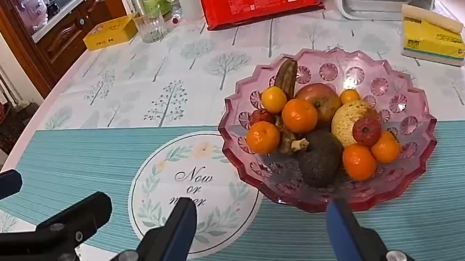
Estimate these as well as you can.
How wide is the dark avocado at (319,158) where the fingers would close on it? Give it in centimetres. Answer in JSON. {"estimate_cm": 5.2}
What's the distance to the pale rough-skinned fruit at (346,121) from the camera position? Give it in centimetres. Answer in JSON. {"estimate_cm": 33.4}
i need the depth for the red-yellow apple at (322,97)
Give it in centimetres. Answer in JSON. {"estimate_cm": 37.1}
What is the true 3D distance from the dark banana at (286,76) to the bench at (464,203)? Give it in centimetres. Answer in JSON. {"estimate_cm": 30.4}
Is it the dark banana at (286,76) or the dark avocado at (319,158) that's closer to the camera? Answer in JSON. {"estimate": "dark avocado"}
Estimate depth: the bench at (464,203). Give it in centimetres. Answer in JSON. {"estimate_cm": 28.7}
